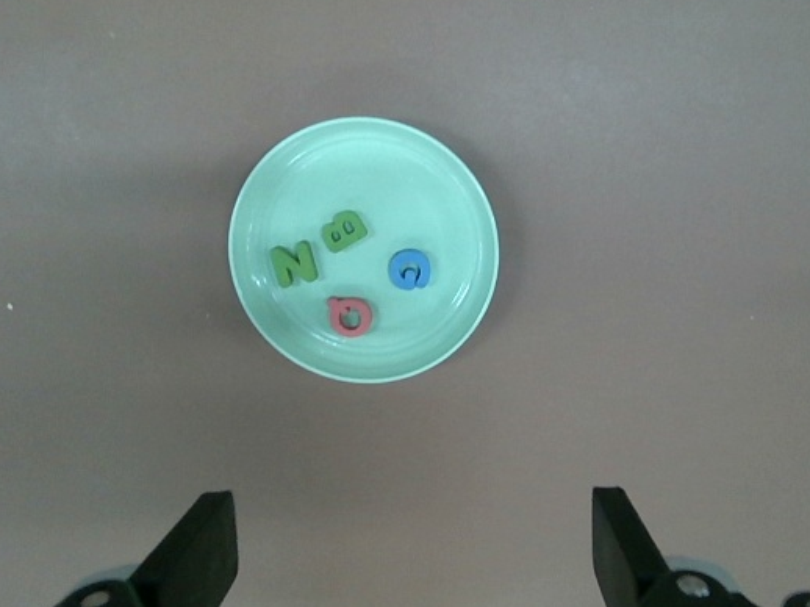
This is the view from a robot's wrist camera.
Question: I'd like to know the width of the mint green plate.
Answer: About 19.7 cm

